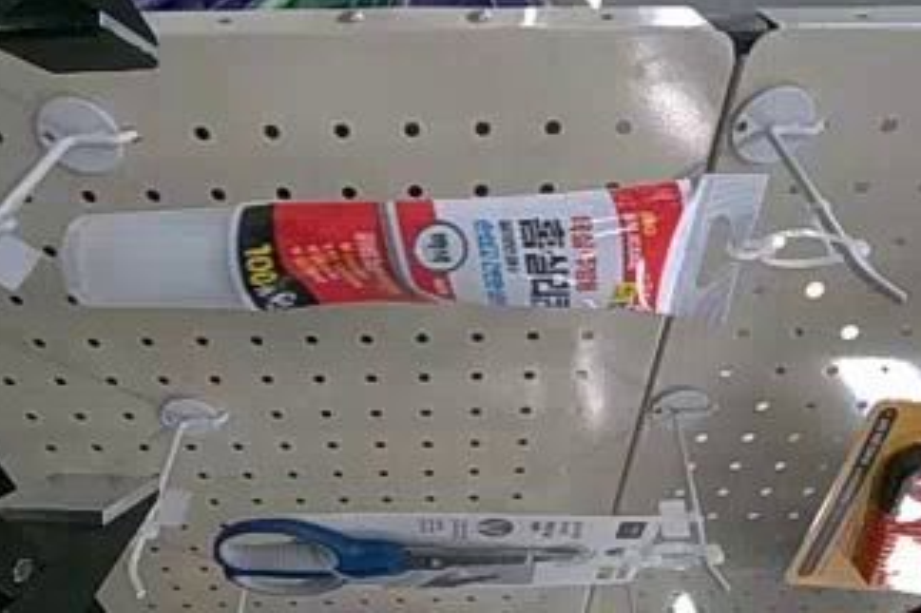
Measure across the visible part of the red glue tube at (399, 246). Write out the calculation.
Actual size ≈ 19.4 cm
Endpoints: (64, 246), (705, 246)
Size in the image = 705 - 64 = 641 px
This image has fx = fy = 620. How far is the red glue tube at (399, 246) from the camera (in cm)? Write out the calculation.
Depth = focal length · actual size / size in the image = 620 · 19.4 / 641 = 18.8 cm
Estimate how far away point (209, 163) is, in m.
0.262
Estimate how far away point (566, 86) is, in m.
0.244
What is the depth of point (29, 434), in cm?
36.7
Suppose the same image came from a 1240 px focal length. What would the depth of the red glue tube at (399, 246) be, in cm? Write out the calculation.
Depth = focal length · actual size / size in the image = 1240 · 19.4 / 641 = 37.5 cm
